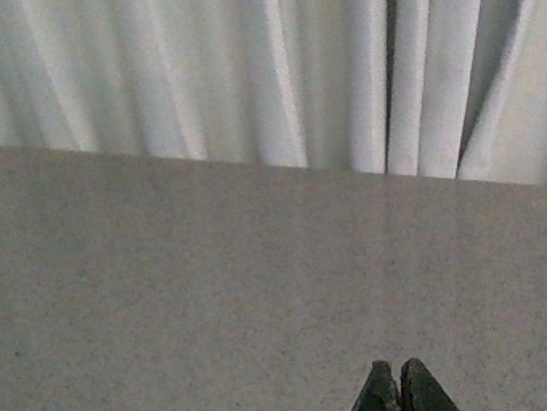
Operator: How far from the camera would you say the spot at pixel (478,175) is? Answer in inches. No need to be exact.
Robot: 25 inches
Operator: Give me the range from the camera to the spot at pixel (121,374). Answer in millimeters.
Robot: 446 millimeters
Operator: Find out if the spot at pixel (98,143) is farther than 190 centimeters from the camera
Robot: No
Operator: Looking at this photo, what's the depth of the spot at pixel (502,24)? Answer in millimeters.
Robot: 554 millimeters
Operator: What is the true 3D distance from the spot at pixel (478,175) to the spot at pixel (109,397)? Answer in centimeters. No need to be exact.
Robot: 41 centimeters
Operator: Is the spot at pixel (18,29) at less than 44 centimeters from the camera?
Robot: No
